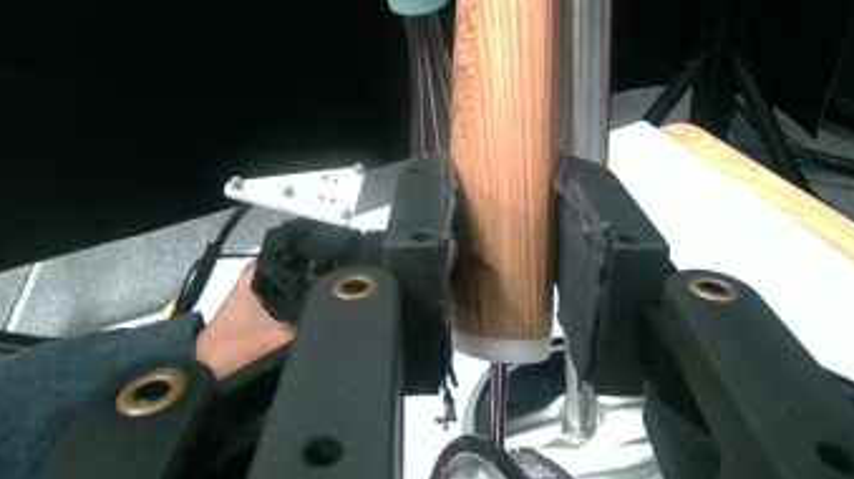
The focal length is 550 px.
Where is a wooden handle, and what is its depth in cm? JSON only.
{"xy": [505, 86], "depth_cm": 10.0}
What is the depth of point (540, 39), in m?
0.10
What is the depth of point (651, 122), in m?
1.51
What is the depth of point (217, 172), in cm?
130.6
